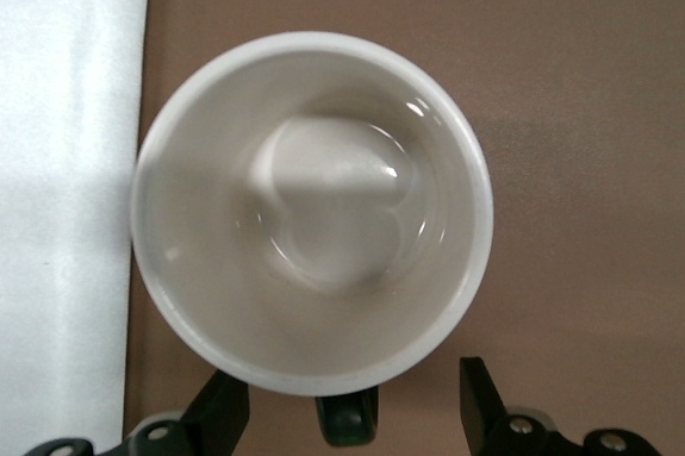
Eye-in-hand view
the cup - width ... 9.7 cm
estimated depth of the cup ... 20.2 cm
